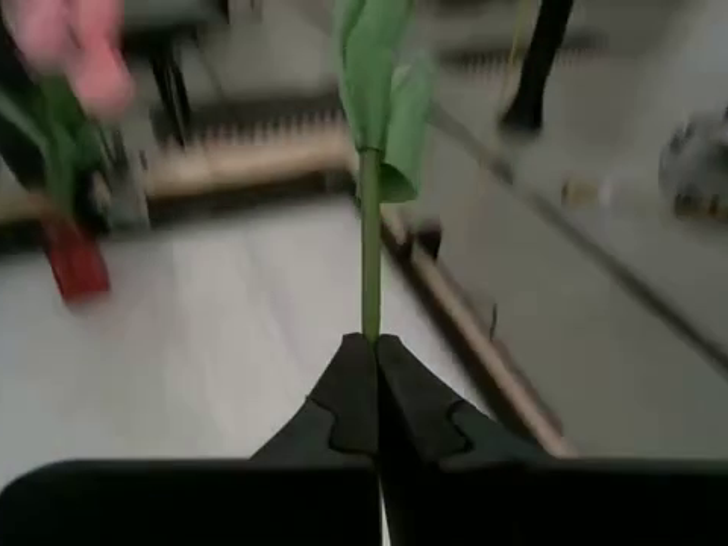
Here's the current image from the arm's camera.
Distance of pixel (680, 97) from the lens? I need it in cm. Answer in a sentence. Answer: Pixel (680, 97) is at a depth of 340.1 centimeters.
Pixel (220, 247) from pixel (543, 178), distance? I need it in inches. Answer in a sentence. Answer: Measured in 3D, the distance from pixel (220, 247) to pixel (543, 178) is 88.2 inches.
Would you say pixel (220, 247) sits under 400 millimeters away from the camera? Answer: no
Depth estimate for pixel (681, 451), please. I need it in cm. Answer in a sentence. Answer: Pixel (681, 451) is at a depth of 146.1 centimeters.
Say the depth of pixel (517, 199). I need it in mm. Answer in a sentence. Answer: From where the picture was taken, pixel (517, 199) is about 2379 millimeters away.
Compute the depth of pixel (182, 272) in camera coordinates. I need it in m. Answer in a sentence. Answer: Pixel (182, 272) lies at roughly 0.592 meters from the camera.
